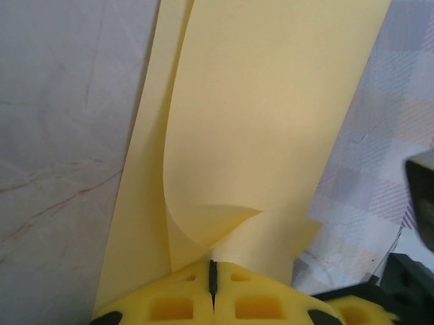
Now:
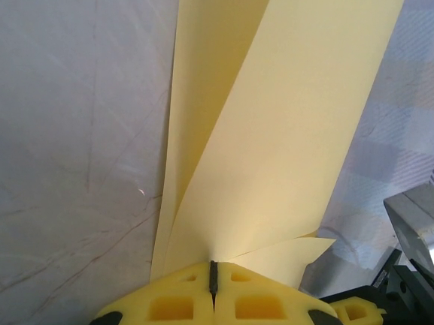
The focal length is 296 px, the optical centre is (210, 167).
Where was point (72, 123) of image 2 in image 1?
[80, 18]
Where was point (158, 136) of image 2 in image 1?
[166, 68]
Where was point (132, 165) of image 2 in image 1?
[136, 91]
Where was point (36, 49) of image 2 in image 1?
out of view
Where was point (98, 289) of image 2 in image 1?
[81, 230]
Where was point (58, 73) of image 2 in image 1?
out of view
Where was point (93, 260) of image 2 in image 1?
[81, 191]
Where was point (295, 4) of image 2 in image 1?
out of view
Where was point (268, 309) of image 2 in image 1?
on the gripper
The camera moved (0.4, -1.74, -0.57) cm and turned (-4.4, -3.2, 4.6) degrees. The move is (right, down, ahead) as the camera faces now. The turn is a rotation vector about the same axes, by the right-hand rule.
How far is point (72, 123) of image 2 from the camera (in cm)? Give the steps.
In image 1: (80, 18)
Lens distortion: small
Without the rotation = (80, 18) rotated by (4.4, 3.2, -4.6) degrees = (82, 3)
Parallax in y = 3 - 123 = -120 px
Pixels from centre = 3 - 167 = -164 px
Depth = (focal length · move down - pixels from centre · move ahead) / parallax = (296 · (-1.74) - (-164) · (-0.57)) / (-120) = (-515.04 - 93.48) / (-120) = -608.52 / (-120) = 5.1 cm
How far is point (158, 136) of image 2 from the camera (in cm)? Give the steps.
In image 1: (166, 68)
Lens distortion: small
Without the rotation = (166, 68) rotated by (4.4, 3.2, -4.6) degrees = (173, 46)
Parallax in y = 46 - 136 = -90 px
Pixels from centre = 46 - 167 = -121 px
Depth = (focal length · move down - pixels from centre · move ahead) / parallax = (296 · (-1.74) - (-121) · (-0.57)) / (-90) = (-515.04 - 68.97) / (-90) = -584.01 / (-90) = 6.5 cm
